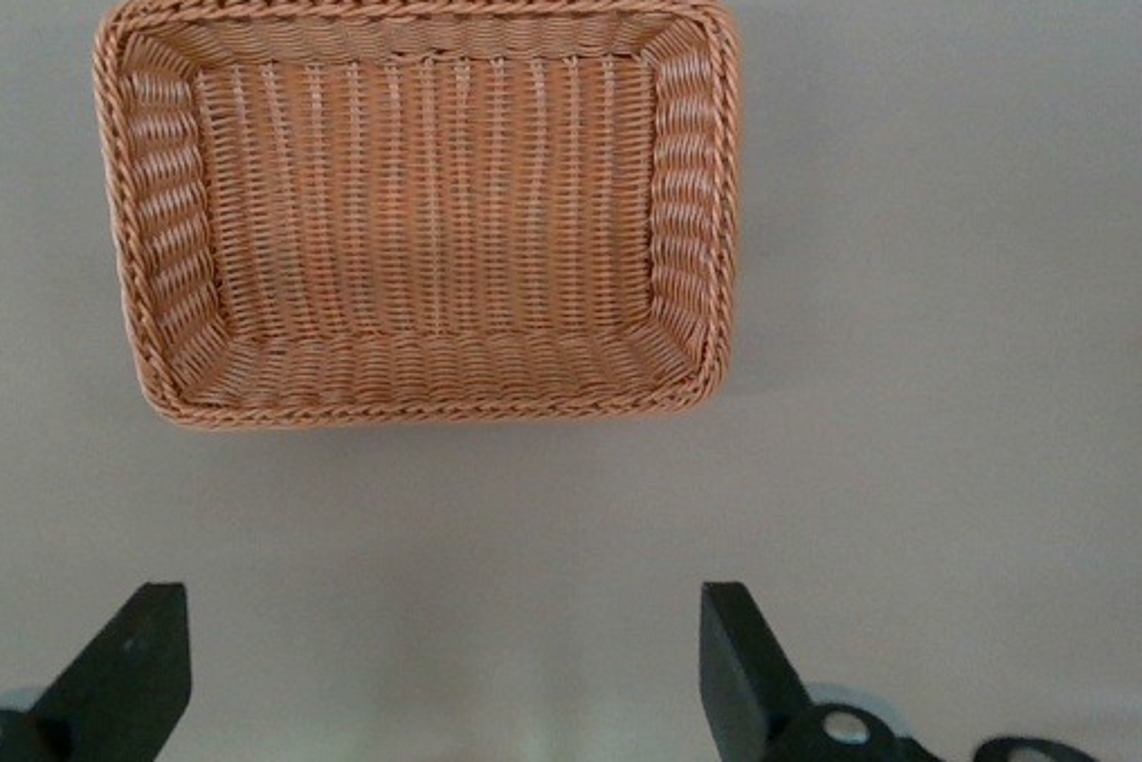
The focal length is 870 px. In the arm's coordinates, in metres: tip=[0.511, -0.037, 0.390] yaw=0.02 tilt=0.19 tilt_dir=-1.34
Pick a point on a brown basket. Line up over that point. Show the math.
Brown basket: at (426, 1)
Where the gripper would land: (458, 202)
Offset right in the image ≈ -0.013 m
Offset up in the image ≈ 0.117 m
Image right, in the arm's axes = (cos(yaw), sin(yaw)) = (cos(0.02), sin(0.02)) = (1.000, 0.020)
Image up, in the arm's axes = (-sin(yaw), cos(yaw)) = (-0.020, 1.000)
Move = offset right × image right + offset up × image up = -0.013 × (1.000, 0.020) + 0.117 × (-0.020, 1.000) = (-0.015, 0.117) m
New position = tip + move = (0.511, -0.037) + (-0.015, 0.117) = (0.496, 0.080) m
Distance to move = √((-0.015)² + 0.117²) = 0.118 m
Lined up already (within 0.02 m)? 0.118 ≥ 0.02, so no
